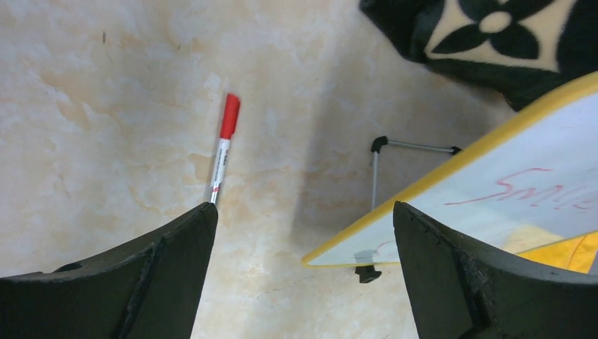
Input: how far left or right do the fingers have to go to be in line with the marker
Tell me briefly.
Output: Should be 0.066m to the left.
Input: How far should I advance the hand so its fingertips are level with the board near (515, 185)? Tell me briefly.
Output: The board near (515, 185): 0.033m.
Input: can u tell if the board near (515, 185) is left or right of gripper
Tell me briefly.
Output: Going by the photo, right.
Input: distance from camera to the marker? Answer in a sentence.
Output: It's 0.284m away.
